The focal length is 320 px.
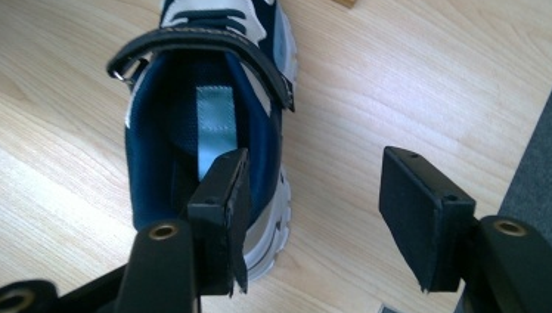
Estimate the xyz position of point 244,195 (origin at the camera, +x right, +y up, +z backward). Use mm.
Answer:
(-9, -11, -93)

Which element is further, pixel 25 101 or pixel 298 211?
pixel 25 101

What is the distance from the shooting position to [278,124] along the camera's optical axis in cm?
15.8

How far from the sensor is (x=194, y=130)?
0.568ft

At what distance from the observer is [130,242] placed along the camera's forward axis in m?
0.22

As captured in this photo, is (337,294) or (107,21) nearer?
(337,294)

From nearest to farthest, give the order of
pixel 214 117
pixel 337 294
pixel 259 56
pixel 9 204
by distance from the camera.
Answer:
pixel 259 56, pixel 214 117, pixel 337 294, pixel 9 204

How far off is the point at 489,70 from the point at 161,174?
23.9cm

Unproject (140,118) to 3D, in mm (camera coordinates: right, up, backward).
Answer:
(-61, 17, -148)

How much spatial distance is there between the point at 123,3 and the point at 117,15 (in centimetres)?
1.1

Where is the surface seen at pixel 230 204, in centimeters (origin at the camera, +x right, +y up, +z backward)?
(-1.1, -1.1, -7.7)

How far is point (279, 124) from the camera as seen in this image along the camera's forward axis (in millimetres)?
161

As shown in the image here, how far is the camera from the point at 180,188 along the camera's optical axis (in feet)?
0.61

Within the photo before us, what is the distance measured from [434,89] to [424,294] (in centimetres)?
14.4

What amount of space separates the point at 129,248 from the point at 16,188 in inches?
3.70

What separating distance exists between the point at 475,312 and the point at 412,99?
0.19 m

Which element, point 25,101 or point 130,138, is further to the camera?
point 25,101

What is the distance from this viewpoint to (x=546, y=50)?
0.23 meters

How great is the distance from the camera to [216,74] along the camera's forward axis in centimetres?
18.4

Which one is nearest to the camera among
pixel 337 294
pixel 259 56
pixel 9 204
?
pixel 259 56

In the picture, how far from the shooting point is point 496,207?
21.5 centimetres

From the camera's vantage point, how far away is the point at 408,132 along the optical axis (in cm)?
22.7

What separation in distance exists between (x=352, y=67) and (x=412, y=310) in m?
0.17
